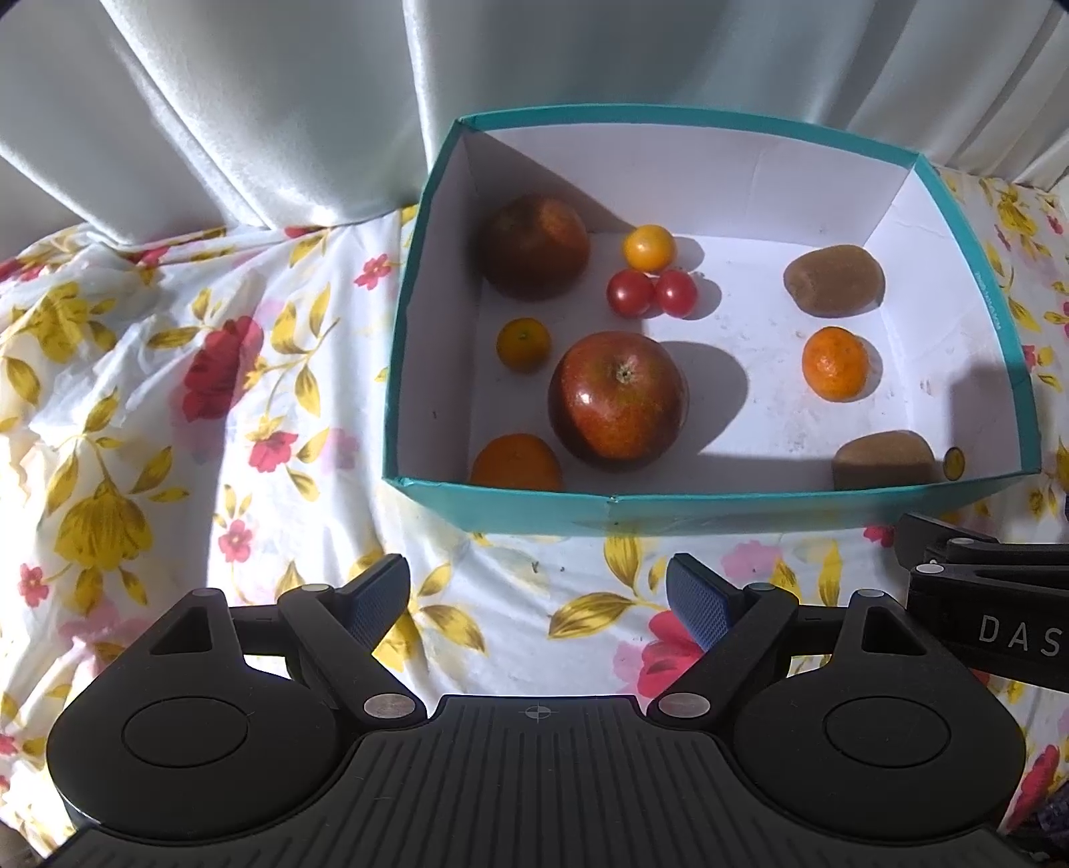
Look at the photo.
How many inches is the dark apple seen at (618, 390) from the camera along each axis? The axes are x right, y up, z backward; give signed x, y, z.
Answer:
(1.5, 0.9, -8.9)
